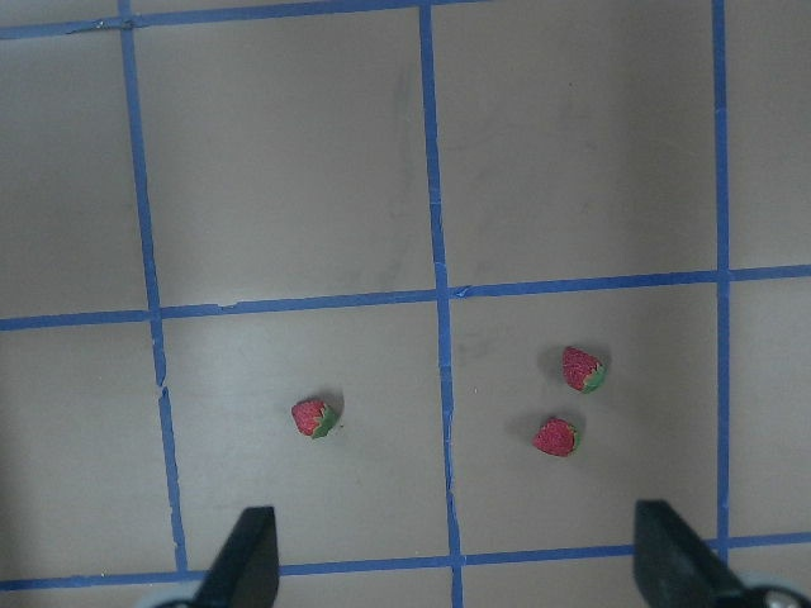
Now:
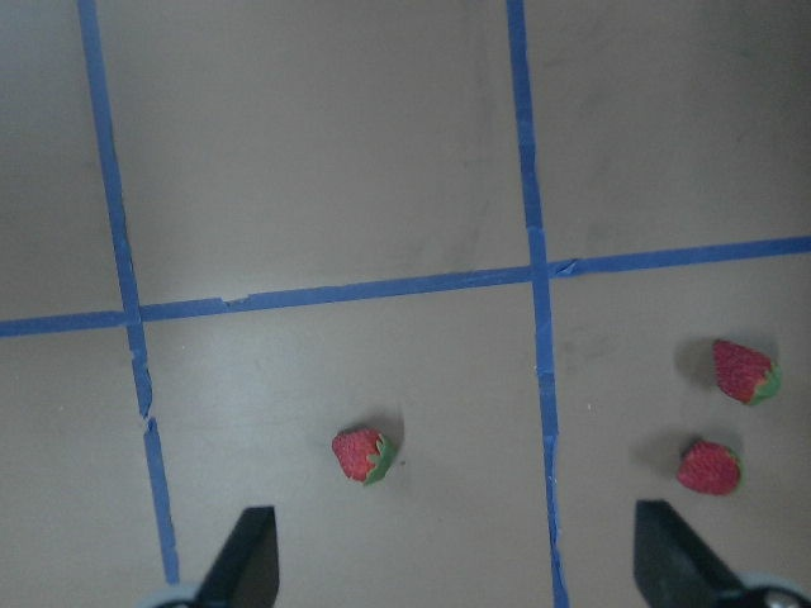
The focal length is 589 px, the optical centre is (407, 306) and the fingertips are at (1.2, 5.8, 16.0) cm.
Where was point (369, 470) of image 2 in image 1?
[315, 427]
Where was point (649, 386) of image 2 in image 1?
[518, 378]
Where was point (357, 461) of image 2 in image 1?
[307, 421]
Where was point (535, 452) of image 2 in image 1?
[436, 422]
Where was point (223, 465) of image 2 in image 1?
[214, 423]
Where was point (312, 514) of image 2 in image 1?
[275, 460]
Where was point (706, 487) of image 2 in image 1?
[552, 450]
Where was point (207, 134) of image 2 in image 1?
[213, 189]
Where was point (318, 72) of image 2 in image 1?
[293, 148]
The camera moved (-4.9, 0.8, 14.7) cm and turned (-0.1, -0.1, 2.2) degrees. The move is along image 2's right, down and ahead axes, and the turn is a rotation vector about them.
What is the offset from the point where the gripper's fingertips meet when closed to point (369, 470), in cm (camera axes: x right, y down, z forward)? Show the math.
Match in image 1: (315, 427)
Lens distortion: small
Without the rotation = (315, 427) rotated by (0.1, 0.1, -2.2) degrees = (321, 429)
Parallax in x = 321 - 369 = -48 px
Pixels from centre = 321 - 407 = -86 px
Depth = (focal length * move right - pixels from centre * move ahead) / parallax = (589 * (-4.9) - (-86) * 14.7) / (-48) = (-2886.1 - (-1264.2)) / (-48) = -1621.9 / (-48) = 33.8 cm
Right of the camera = (x - centre x) * depth / focal length = (369 - 407) * 33.8 / 589 = -2.2 cm
Down from the camera = (y - centre y) * depth / focal length = (470 - 306) * 33.8 / 589 = 9.4 cm
From the fingertips = (right, down, depth) - fingertips = (-2.2, 9.4, 33.8) - (1.2, 5.8, 16.0) = (-3.4, 3.6, 17.8) cm
Would the fingertips close on that exact spot? no
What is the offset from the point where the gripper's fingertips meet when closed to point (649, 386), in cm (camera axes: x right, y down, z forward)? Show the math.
Match in image 1: (518, 378)
Lens distortion: small
Without the rotation = (518, 378) rotated by (0.1, 0.1, -2.2) degrees = (522, 373)
Parallax in x = 522 - 649 = -127 px
Pixels from centre = 522 - 407 = 115 px
Depth = (focal length * move right - pixels from centre * move ahead) / parallax = (589 * (-4.9) - 115 * 14.7) / (-127) = (-2886.1 - 1690.5) / (-127) = -4576.6 / (-127) = 36.0 cm
Right of the camera = (x - centre x) * depth / focal length = (649 - 407) * 36.0 / 589 = 14.8 cm
Down from the camera = (y - centre y) * depth / focal length = (386 - 306) * 36.0 / 589 = 4.9 cm
From the fingertips = (right, down, depth) - fingertips = (14.8, 4.9, 36.0) - (1.2, 5.8, 16.0) = (13.6, -0.9, 20.0) cm
Would the fingertips close on that exact spot? no
